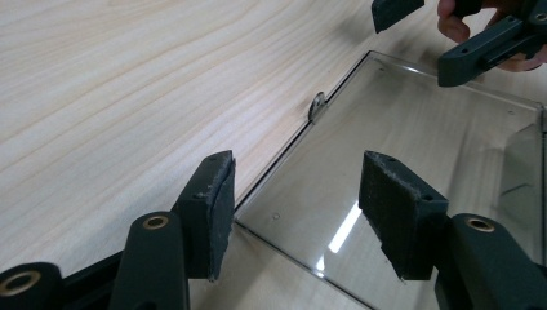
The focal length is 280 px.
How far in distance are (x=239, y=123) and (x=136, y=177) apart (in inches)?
2.41

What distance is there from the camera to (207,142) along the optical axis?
0.487 feet

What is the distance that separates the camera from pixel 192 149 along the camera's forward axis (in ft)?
0.473

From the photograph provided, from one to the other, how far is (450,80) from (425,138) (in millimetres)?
54

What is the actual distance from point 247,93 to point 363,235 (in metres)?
0.106

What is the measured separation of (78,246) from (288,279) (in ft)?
0.287

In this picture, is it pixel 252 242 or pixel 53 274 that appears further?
pixel 252 242

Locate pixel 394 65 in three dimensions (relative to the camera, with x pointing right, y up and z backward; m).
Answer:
(0.102, 0.076, -0.236)

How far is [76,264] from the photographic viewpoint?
0.348 feet

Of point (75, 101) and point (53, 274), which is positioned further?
point (75, 101)

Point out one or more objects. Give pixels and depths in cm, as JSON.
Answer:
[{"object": "lid", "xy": [413, 141], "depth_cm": 19.5}]

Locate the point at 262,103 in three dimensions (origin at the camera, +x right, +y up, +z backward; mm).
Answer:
(-7, 32, -173)

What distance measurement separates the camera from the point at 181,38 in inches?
7.13

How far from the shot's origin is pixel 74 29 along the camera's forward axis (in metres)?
0.161

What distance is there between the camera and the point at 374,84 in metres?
0.215

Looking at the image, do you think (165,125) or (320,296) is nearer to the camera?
(320,296)

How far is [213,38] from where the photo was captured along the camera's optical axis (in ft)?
0.622

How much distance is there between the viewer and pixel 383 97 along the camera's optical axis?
0.210 meters
